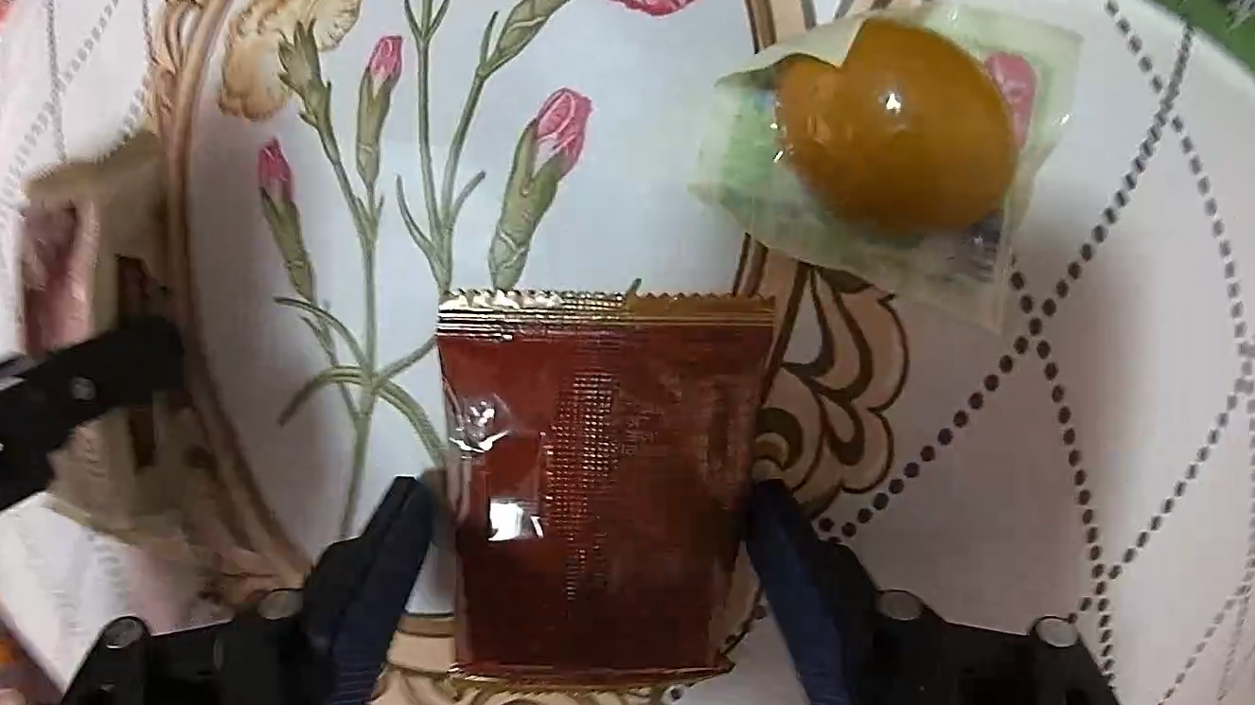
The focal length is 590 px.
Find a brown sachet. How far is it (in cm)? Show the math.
Location: (600, 488)
Opposite edges: (450, 489), (744, 493)
Size in pixels = sqrt((744 - 450)^2 + (493 - 489)^2) = 294 px
Actual size: about 5.1 cm
Distance from the camera = focal length * actual size / size in pixels = 590 * 5.1 / 294 = 10.2 cm
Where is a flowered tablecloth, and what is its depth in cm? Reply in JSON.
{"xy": [495, 71], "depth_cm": 9.6}
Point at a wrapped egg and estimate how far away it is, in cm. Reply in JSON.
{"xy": [892, 137], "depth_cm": 7.2}
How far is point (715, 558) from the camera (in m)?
0.094
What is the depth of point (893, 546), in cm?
8.5
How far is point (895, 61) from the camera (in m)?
0.070
